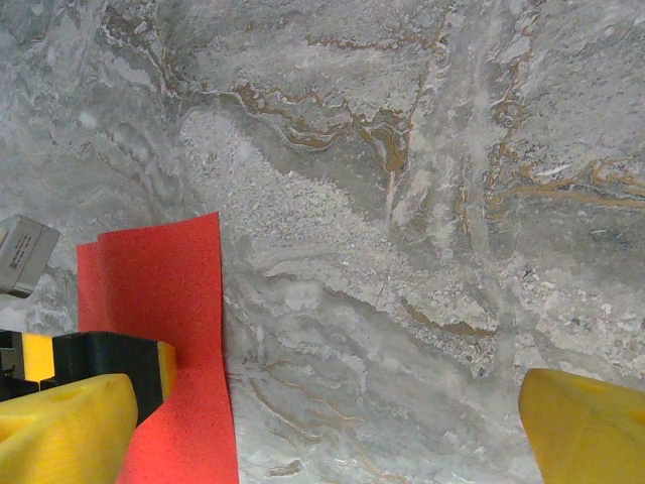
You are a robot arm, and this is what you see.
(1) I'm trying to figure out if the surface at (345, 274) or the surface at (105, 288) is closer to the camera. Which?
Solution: the surface at (345, 274)
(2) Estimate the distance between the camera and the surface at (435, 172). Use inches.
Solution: 6.6 in
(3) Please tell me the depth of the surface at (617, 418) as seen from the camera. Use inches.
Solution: 2.6 in
